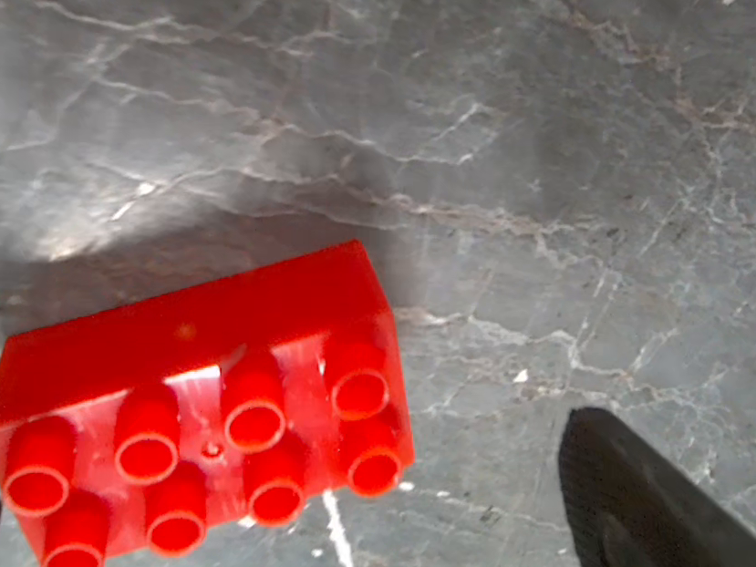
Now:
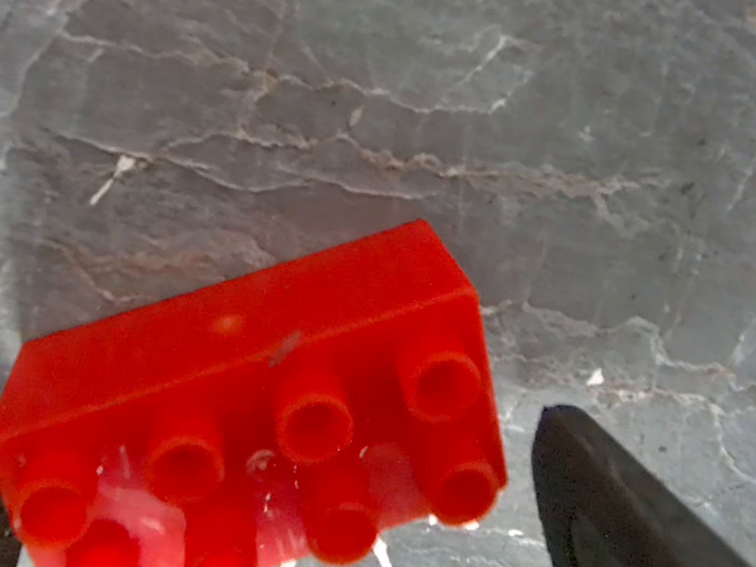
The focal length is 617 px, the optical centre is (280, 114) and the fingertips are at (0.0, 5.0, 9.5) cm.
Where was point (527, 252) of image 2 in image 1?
[476, 276]
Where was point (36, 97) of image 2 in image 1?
[72, 131]
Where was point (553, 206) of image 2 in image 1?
[501, 241]
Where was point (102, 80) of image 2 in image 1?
[131, 120]
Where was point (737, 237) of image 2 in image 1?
[648, 272]
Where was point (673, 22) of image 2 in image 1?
[616, 100]
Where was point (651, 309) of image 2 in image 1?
[572, 325]
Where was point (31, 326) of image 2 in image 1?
[51, 317]
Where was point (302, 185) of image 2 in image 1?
[295, 214]
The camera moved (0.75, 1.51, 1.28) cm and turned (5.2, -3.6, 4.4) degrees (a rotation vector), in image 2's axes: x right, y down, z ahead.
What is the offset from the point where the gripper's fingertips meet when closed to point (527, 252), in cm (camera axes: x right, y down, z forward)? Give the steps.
Same point in image 1: (476, 276)
Lens distortion: small
Without the rotation = (476, 276) rotated by (-5.2, 3.6, -4.4) degrees = (541, 324)
Parallax in y = 324 - 252 = 72 px
Pixels from centre = 324 - 114 = 210 px
Depth = (focal length * move down - pixels from centre * move ahead) / parallax = (617 * 1.51 - 210 * 1.28) / 72 = (931.67 - 268.8) / 72 = 662.87 / 72 = 9.2 cm
Right of the camera ~ 3.7 cm
Down from the camera ~ 1.9 cm
Offset = (right, down, depth) - fingertips = (3.7, 1.9, 9.2) - (0.0, 5.0, 9.5) = (3.7, -3.1, -0.3) cm
Between the fingers? no
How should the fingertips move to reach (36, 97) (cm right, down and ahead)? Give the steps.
Same point in image 1: (72, 131)
Lens distortion: small
Without the rotation = (72, 131) rotated by (-5.2, 3.6, -4.4) degrees = (117, 201)
Parallax in y = 201 - 97 = 104 px
Pixels from centre = 201 - 114 = 87 px
Depth = (focal length * move down - pixels from centre * move ahead) / parallax = (617 * 1.51 - 87 * 1.28) / 104 = (931.67 - 111.36) / 104 = 820.31 / 104 = 7.9 cm
Right of the camera = (x - centre x) * depth / focal length = (36 - 280) * 7.9 / 617 = -3.1 cm
Down from the camera = (y - centre y) * depth / focal length = (97 - 114) * 7.9 / 617 = -0.2 cm
Offset = (right, down, depth) - fingertips = (-3.1, -0.2, 7.9) - (0.0, 5.0, 9.5) = (-3.1, -5.2, -1.6) cm
Between the fingers? no
